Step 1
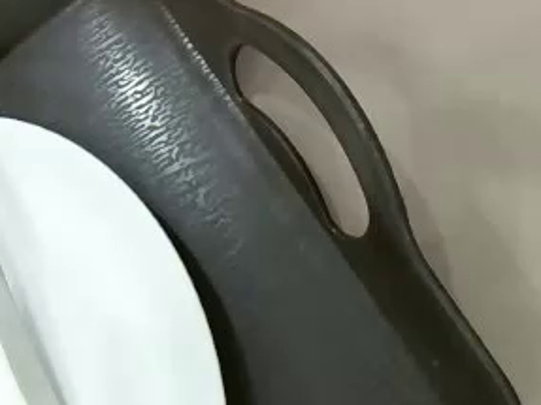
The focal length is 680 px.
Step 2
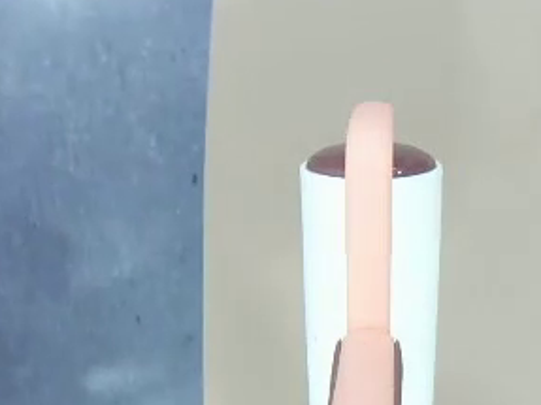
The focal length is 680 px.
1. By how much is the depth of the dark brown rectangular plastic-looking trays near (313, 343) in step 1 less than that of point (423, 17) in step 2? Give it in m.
0.173 metres
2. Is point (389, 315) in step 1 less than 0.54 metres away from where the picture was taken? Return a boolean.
True
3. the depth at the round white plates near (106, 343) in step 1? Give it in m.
Approximately 0.239 metres
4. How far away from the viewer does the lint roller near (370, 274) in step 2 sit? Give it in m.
Approximately 0.173 metres
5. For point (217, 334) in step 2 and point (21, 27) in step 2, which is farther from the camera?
Point (21, 27) in step 2
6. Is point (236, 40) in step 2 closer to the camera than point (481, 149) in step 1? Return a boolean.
False
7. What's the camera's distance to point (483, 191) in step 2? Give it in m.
Approximately 0.406 metres
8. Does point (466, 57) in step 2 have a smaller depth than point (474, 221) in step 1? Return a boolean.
False
